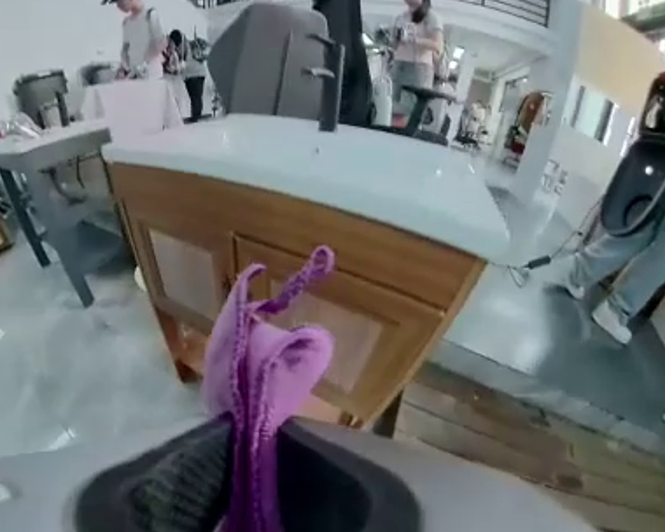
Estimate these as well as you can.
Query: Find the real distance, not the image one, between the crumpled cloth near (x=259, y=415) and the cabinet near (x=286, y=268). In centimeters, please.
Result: Approx. 30.2 cm
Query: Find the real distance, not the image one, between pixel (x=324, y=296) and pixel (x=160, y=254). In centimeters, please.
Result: Approx. 35.7 cm
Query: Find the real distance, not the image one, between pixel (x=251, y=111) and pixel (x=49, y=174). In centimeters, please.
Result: Approx. 112.9 cm
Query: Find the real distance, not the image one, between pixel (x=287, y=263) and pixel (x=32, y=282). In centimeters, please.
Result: Approx. 176.5 cm
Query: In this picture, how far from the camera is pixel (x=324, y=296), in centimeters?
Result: Approx. 38.8 cm
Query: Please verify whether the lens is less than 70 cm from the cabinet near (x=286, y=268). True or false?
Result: True
